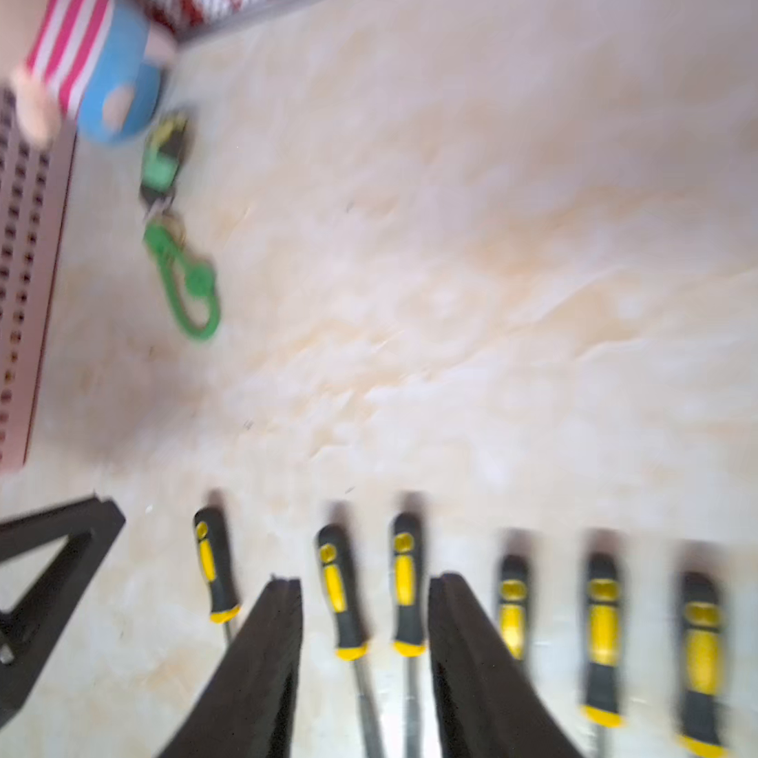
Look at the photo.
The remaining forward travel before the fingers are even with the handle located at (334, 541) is 11 centimetres.
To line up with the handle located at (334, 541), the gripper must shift left.
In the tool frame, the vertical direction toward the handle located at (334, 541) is down.
